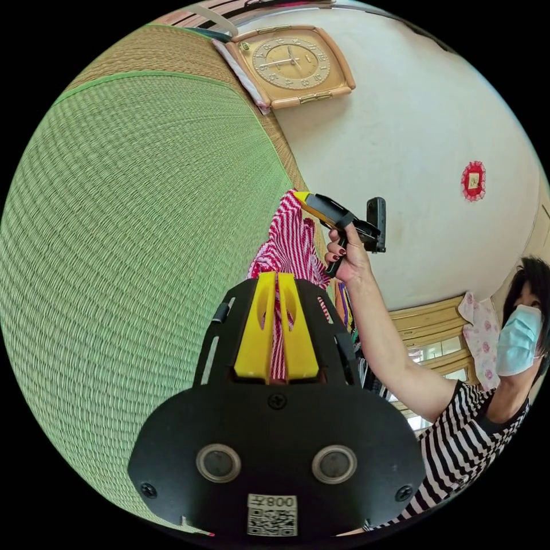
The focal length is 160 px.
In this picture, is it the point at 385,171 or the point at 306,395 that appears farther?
the point at 385,171

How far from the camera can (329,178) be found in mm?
589

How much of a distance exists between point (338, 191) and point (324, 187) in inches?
2.69

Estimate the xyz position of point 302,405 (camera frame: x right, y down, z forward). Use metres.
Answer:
(0.008, 0.043, 0.046)

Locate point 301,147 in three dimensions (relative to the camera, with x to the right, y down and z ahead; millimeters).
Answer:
(89, -513, 494)

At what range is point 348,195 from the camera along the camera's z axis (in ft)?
2.090

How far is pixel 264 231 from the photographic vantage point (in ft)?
0.905

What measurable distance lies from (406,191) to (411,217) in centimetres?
17.1

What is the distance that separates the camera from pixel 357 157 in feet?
1.573

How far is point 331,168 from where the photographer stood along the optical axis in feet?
1.789

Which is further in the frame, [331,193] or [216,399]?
[331,193]

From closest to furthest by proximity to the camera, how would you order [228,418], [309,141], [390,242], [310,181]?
[228,418] → [309,141] → [310,181] → [390,242]

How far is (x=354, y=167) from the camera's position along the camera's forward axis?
51.8 centimetres

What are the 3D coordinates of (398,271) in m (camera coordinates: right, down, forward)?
(0.906, -0.067, 1.014)

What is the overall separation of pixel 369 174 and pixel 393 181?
128 mm

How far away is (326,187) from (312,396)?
2.496 feet

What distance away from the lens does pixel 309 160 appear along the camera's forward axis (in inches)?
21.13

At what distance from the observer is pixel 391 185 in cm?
53.9

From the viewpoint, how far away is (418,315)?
1281mm

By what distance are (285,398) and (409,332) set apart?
184.4 centimetres

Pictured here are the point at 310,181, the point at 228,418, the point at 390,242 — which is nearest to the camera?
the point at 228,418

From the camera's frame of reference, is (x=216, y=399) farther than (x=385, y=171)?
No

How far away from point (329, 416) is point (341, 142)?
72.8 cm
